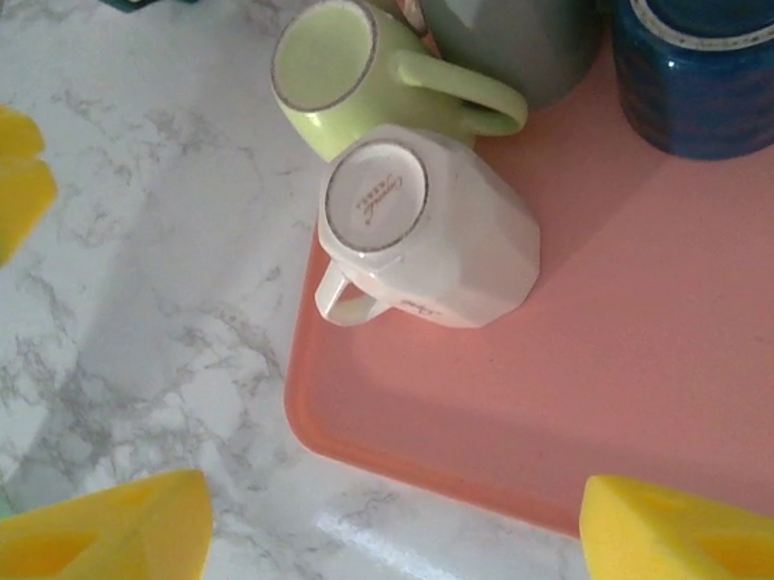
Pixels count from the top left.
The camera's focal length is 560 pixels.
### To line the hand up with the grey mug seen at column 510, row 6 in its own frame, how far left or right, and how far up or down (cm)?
4.7 centimetres to the right / 8.2 centimetres up

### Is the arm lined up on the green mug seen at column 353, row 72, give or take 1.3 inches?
no

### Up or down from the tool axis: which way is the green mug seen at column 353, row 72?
up

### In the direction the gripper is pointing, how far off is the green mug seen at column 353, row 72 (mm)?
187 millimetres

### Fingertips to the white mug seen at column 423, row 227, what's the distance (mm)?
127 millimetres

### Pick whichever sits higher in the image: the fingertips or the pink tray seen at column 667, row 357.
the pink tray seen at column 667, row 357

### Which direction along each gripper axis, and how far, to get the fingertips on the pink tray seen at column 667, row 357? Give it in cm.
12.8 centimetres to the right / 6.8 centimetres down / 15.5 centimetres forward

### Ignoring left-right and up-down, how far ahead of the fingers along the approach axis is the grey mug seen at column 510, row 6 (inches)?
7.6 inches

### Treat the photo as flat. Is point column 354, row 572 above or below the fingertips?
below

